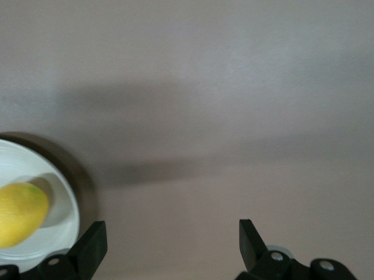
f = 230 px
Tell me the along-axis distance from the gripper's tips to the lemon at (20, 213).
around 3.5 inches

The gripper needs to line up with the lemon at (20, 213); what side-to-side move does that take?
7.0 inches to the left

